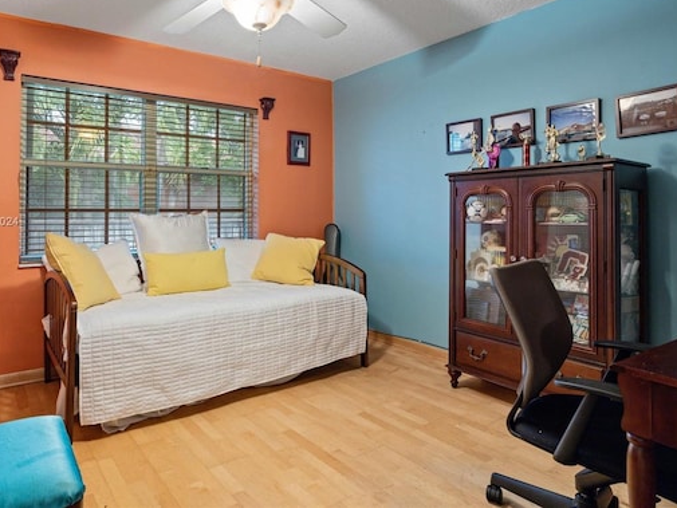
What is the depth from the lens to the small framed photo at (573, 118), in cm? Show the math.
Opposite edges: (545, 120), (600, 120)
True size across the view: about 32.9 cm
Size in the image = 600 - 545 = 55 px
Focal length: about 450 px
Distance = focal length * true size / size in the image = 450 * 32.9 / 55 = 269.2 cm
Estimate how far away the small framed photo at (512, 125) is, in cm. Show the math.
Opposite edges: (489, 128), (535, 128)
True size across the view: about 30.1 cm
Size in the image = 535 - 489 = 46 px
Distance = focal length * true size / size in the image = 450 * 30.1 / 46 = 294.5 cm
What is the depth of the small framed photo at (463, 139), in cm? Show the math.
Opposite edges: (445, 136), (482, 136)
True size across the view: about 27.3 cm
Size in the image = 482 - 445 = 37 px
Distance = focal length * true size / size in the image = 450 * 27.3 / 37 = 332.0 cm
